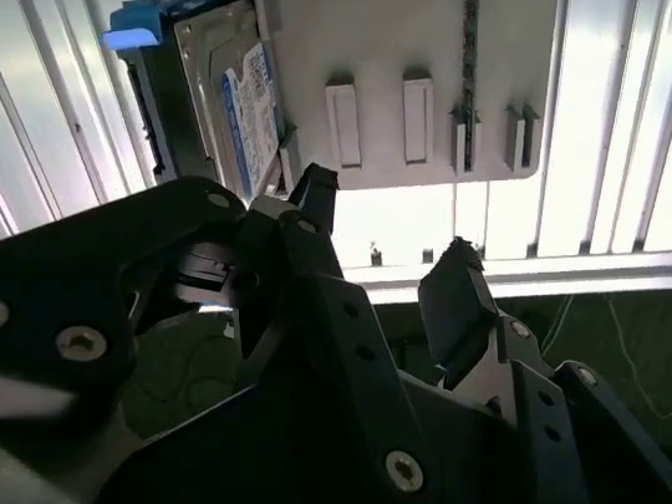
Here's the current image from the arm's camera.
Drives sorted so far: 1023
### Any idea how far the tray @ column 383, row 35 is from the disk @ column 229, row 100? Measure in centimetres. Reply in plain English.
The segment joining the tray @ column 383, row 35 and the disk @ column 229, row 100 has a length of 13 cm.

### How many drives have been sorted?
1023 drives

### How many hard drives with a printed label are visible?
Just one

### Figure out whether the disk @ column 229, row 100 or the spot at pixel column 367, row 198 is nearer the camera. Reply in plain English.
Of the spot at pixel column 367, row 198 and the disk @ column 229, row 100, the camera is closer to the disk @ column 229, row 100.

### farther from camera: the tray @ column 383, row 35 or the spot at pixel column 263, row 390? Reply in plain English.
Comparing the tray @ column 383, row 35 with the spot at pixel column 263, row 390, the object at greater depth is the tray @ column 383, row 35.

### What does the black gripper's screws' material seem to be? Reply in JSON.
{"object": "gripper screws", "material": "metal"}

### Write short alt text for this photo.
A black robot gripper reaches toward a grey slotted holder beside a hard drive on a bright ridged surface.

